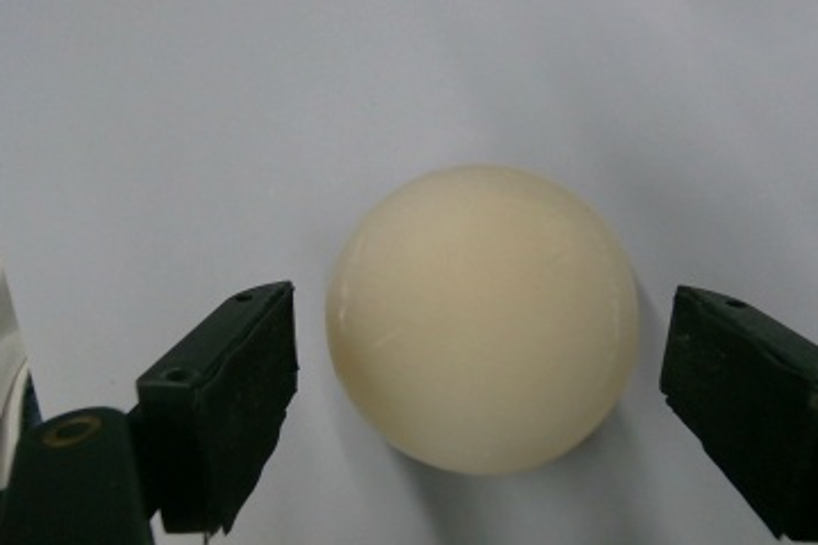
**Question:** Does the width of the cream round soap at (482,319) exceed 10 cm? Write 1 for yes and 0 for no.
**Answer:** 0

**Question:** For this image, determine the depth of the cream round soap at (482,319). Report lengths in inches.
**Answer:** About 3.9 in.

